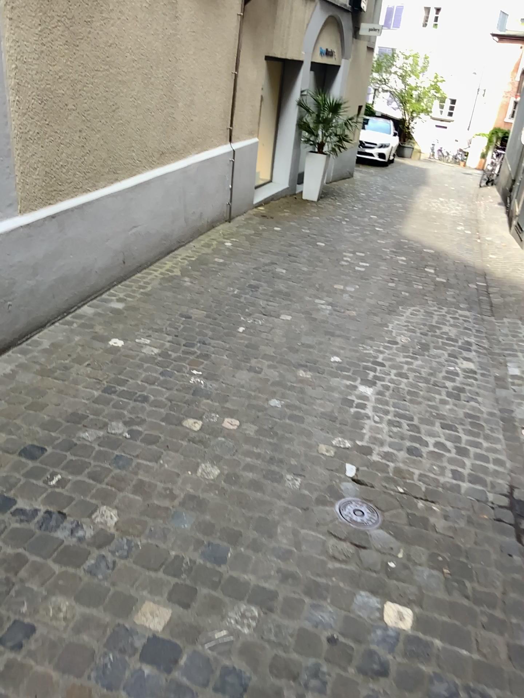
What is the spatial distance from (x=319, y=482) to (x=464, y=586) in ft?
2.26

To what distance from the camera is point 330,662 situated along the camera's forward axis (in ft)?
5.50

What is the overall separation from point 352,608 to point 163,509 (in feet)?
2.50

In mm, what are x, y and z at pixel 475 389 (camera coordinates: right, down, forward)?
(1283, 291, 3477)

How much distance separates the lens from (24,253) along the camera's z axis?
10.1ft

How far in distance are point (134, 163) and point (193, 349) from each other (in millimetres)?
1558

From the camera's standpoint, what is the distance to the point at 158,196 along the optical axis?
15.2 feet

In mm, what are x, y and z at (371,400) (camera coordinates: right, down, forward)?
(605, 327, 3182)

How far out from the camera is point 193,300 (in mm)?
4227

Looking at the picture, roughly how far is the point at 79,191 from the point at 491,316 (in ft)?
10.9

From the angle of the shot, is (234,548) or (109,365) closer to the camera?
(234,548)

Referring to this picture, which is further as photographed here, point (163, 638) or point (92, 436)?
point (92, 436)

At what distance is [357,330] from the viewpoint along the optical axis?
4109 mm

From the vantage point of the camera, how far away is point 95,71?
3.44 m

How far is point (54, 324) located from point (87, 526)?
5.76 feet

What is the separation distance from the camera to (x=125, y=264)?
14.1 feet

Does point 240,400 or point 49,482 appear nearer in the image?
point 49,482

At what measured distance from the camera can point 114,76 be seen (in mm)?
3674

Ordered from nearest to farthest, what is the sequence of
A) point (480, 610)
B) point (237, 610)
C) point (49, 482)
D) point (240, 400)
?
point (237, 610)
point (480, 610)
point (49, 482)
point (240, 400)

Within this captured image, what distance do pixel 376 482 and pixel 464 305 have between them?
2.88 meters

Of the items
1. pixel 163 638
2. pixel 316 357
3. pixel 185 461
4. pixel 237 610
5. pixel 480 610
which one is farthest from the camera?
pixel 316 357

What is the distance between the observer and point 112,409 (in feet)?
9.05

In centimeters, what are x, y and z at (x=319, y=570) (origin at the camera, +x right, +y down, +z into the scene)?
(20, 79, 201)
